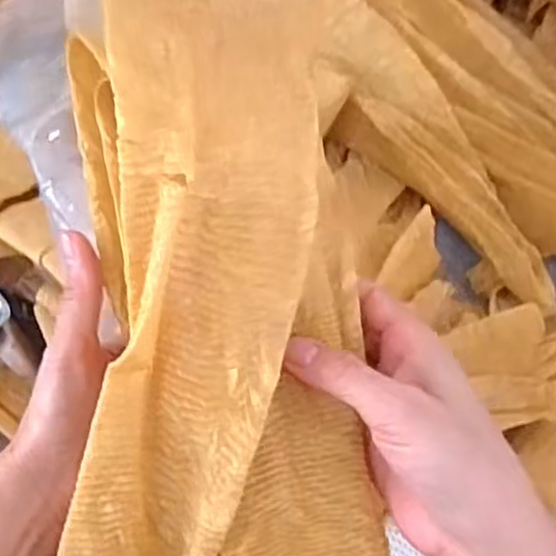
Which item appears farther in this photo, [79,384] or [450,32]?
[450,32]

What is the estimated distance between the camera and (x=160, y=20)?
0.278 m

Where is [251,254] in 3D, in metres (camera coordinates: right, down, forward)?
(-0.011, -0.008, 0.291)

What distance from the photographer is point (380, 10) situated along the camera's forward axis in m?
0.884

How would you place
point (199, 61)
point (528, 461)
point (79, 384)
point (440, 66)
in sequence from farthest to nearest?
point (440, 66) > point (528, 461) > point (79, 384) > point (199, 61)

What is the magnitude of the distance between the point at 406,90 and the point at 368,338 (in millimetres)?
603

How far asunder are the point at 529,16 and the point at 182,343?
0.761m

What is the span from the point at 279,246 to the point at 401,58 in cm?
65.4

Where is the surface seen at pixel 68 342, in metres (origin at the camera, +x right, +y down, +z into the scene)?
(-0.091, 0.028, 0.316)

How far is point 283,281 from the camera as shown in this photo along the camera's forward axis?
296mm

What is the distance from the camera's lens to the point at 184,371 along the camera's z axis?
11.95 inches

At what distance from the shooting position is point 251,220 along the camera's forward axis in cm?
28.8

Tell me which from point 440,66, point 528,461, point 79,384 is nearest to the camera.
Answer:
point 79,384

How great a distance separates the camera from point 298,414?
329mm

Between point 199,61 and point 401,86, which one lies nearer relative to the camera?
point 199,61

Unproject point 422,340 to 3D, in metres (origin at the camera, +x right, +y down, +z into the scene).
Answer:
(0.060, 0.028, 0.328)

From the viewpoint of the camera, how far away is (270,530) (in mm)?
310

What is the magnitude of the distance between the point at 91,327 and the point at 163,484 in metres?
0.077

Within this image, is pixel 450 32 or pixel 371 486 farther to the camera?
pixel 450 32

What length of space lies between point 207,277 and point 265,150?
51mm

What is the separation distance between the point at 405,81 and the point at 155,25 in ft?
2.143

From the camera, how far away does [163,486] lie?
310 mm

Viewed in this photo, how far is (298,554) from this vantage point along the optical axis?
1.011ft
